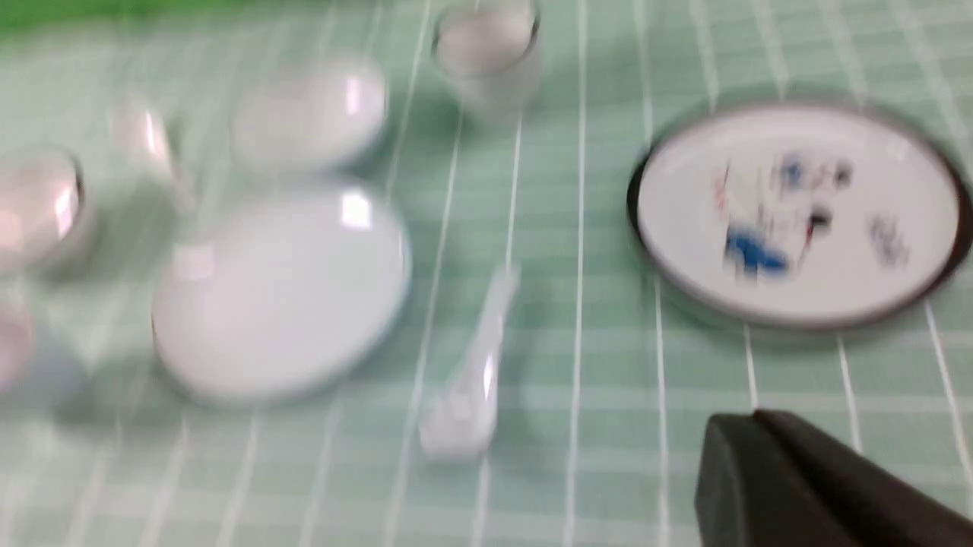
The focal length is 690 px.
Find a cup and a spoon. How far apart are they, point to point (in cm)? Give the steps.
Cup: at (488, 31), depth ≈ 48.8 cm
Spoon: at (457, 426), depth ≈ 39.6 cm
Gap in the image plane ≈ 26.1 cm
Depth gap = 48.8 − 39.6 = 9.2 cm
Distance = √(gap in the image plane² + depth gap²) = √(26.1² + 9.2²) = 27.7 cm
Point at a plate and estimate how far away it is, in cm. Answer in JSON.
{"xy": [799, 198], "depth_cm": 43.3}
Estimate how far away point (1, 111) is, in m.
0.682
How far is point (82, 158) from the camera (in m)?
0.608
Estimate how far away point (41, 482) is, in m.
0.429
